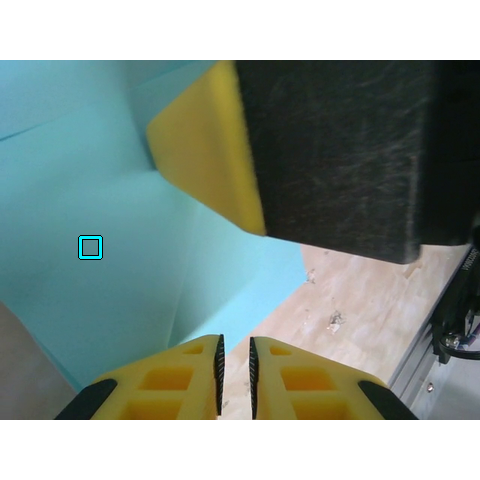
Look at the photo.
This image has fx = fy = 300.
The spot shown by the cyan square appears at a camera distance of 0.08m.
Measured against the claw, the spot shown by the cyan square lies left.
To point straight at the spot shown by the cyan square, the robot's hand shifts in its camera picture up.
